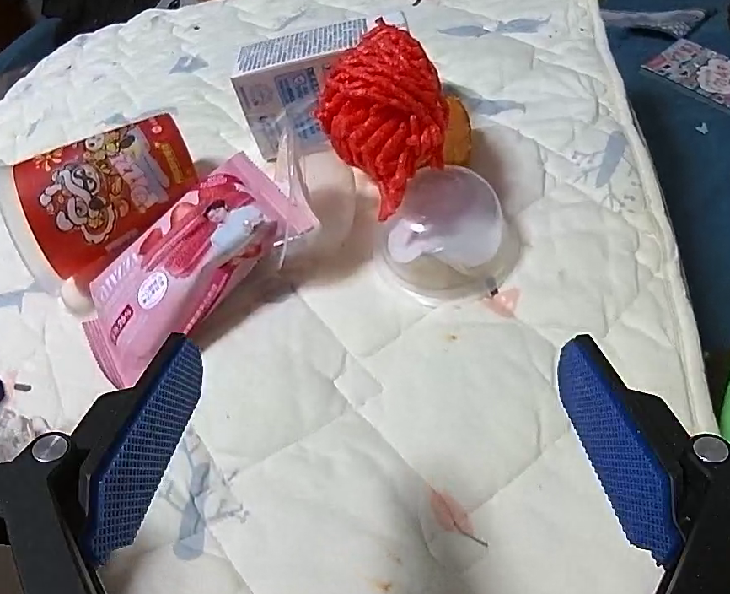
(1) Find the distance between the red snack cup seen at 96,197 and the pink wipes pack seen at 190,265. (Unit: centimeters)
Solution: 8.4
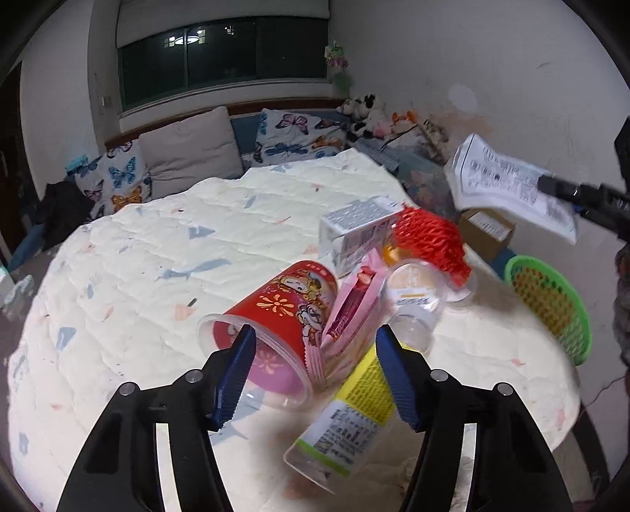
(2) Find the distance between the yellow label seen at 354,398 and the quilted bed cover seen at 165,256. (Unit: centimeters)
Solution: 31.9
